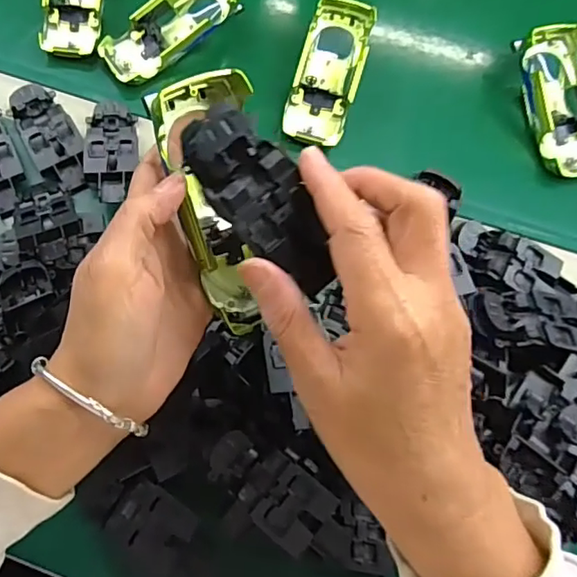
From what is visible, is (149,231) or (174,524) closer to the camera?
(149,231)

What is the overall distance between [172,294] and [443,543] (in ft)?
0.504

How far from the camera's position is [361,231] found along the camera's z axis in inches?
9.08

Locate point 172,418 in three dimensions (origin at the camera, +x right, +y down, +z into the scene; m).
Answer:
(-0.082, 0.086, 0.375)

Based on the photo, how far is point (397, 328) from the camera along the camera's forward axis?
22.3 centimetres

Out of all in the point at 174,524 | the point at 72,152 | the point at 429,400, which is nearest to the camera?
the point at 429,400

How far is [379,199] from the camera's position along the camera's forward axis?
0.246 meters

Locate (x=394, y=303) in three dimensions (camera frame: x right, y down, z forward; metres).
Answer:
(0.038, 0.004, 0.227)

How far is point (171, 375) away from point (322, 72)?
13.39 inches

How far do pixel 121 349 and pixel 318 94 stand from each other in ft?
1.107

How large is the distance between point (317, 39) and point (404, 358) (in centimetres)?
36.6

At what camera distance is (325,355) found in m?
0.242

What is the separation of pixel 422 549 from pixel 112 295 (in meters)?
0.164

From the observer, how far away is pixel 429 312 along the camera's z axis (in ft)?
0.756

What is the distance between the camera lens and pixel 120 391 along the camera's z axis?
24.1 cm

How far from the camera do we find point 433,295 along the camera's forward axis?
0.236 m

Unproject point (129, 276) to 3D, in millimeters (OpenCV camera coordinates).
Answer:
(-71, -6, 233)

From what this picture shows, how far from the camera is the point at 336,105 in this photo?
0.484 meters

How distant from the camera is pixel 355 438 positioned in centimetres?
23.9

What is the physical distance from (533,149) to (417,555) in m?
0.395

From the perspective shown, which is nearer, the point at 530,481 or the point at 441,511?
the point at 441,511

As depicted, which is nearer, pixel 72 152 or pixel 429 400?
pixel 429 400

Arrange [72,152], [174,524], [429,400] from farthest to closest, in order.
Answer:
[72,152] > [174,524] > [429,400]
